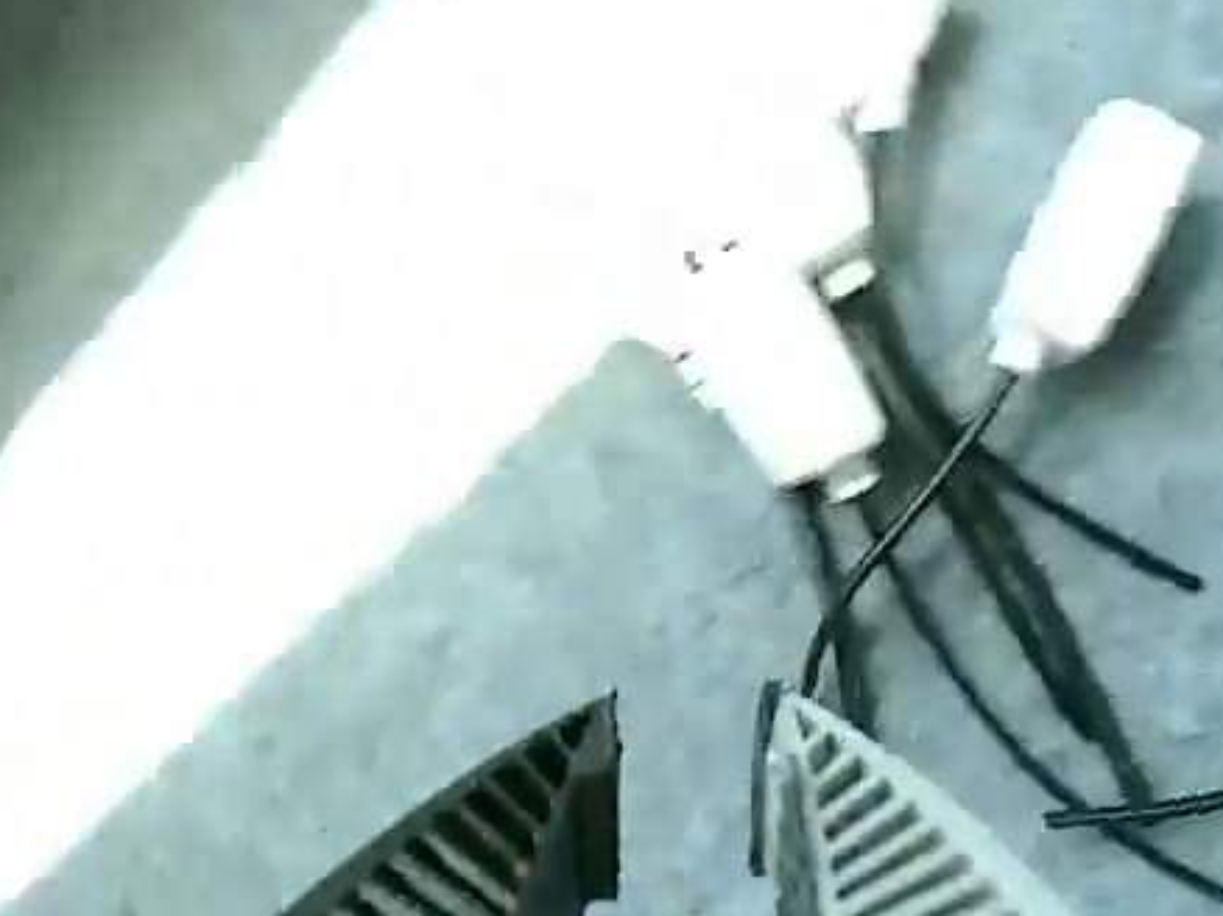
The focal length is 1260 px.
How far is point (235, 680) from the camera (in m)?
0.311
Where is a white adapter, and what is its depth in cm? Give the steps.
Pixel: (1101, 230)
Edges: (1021, 373), (1160, 112)
Apparent span = √((1160 - 1021)² + (373 - 112)²) = 296 px
Physical span ≈ 5.5 cm
Distance from the camera = focal length × physical span / apparent span = 1260 × 5.5 / 296 = 23.4 cm
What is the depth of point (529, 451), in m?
0.294
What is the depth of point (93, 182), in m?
0.313
